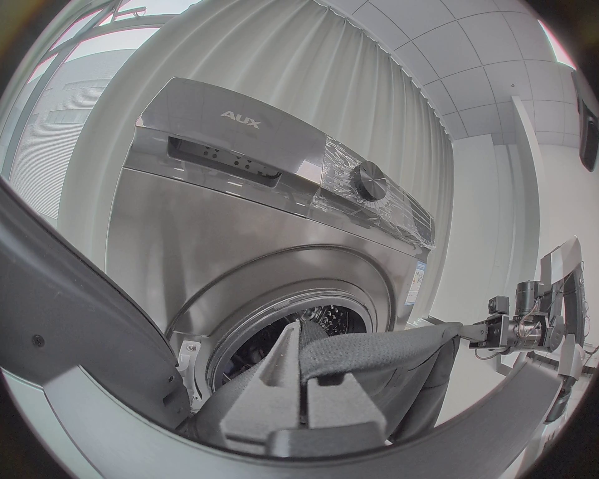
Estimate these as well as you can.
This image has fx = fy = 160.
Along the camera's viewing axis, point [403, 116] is 105.5 centimeters out.
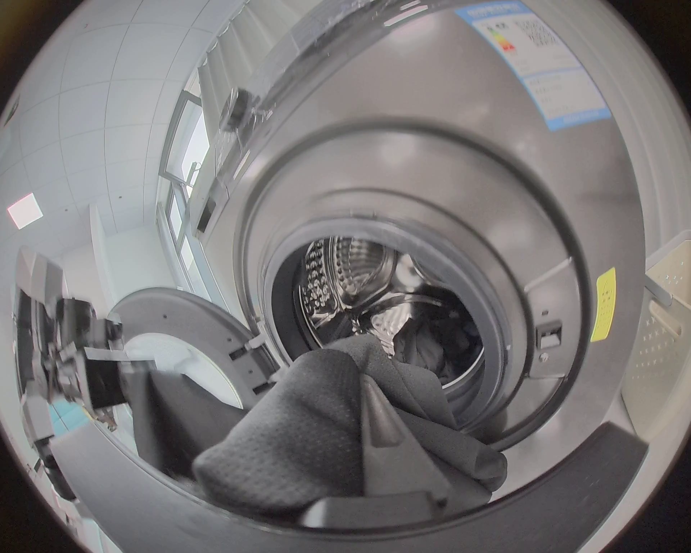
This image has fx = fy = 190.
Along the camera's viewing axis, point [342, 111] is 11.3 centimeters out.
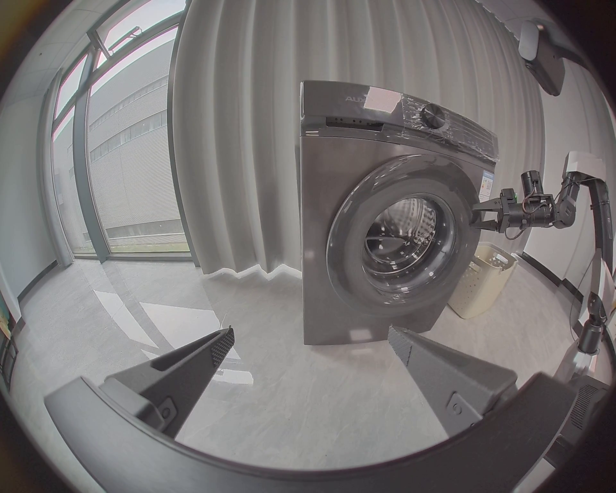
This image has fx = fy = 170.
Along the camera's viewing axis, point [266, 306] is 82.1 centimeters out.
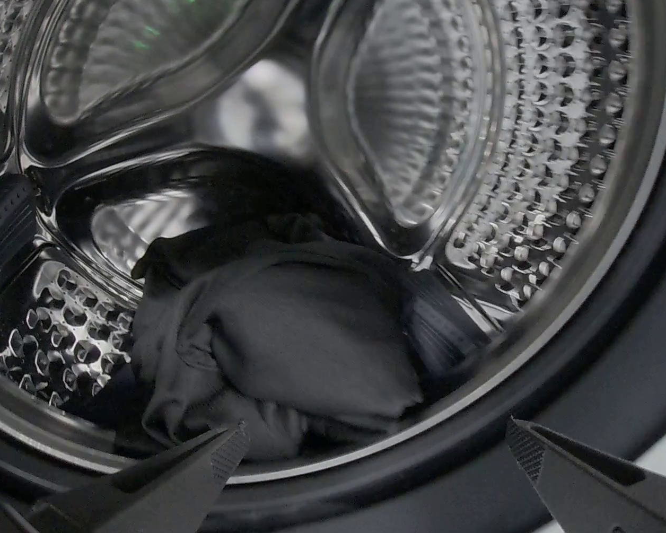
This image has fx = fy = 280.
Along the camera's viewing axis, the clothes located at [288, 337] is 12.5 centimeters out.
